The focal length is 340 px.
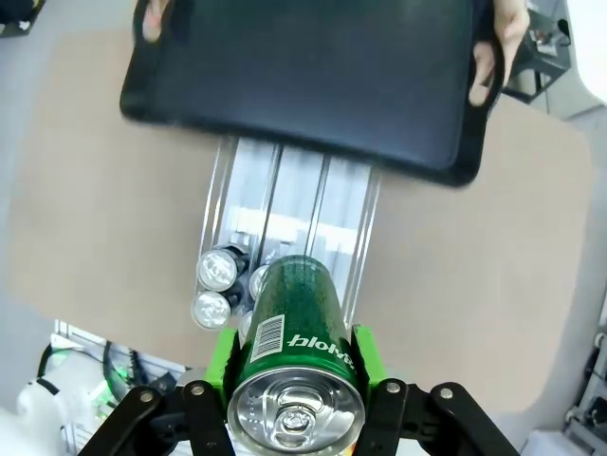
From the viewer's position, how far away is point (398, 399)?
106 mm

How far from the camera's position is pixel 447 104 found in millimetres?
348

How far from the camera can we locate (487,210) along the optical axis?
537 mm

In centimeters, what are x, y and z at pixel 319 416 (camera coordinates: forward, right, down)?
(11.1, 0.5, 6.4)

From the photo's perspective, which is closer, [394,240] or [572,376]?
[394,240]

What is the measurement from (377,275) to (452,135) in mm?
266

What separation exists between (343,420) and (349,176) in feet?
1.481

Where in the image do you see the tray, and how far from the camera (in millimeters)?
[313, 76], 355 millimeters

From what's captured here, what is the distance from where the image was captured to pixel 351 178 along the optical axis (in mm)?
531

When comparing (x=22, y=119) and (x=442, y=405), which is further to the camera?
(x=22, y=119)

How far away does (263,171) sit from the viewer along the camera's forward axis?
532 mm

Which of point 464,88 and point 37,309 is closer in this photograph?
point 464,88

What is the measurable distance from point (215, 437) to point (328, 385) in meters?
0.043

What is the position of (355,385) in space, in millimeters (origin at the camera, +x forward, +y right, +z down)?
(114, 18, 53)

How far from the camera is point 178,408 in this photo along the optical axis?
0.103 metres

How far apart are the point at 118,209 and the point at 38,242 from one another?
21.6cm

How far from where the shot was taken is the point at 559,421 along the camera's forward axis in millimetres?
1454

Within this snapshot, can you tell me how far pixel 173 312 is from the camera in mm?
551
